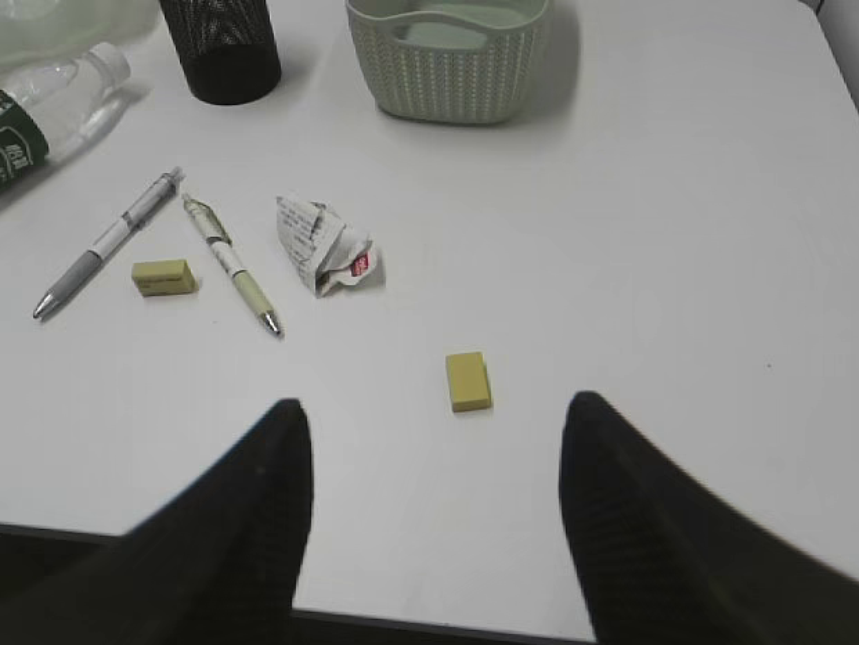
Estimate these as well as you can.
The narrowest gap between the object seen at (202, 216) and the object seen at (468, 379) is 103 millimeters.
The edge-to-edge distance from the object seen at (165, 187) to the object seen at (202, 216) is 18 millimeters.
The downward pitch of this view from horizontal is 54 degrees.
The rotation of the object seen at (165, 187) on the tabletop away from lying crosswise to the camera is 65 degrees.
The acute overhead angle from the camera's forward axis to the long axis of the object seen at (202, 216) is 30 degrees.
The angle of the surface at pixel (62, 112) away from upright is 2 degrees.
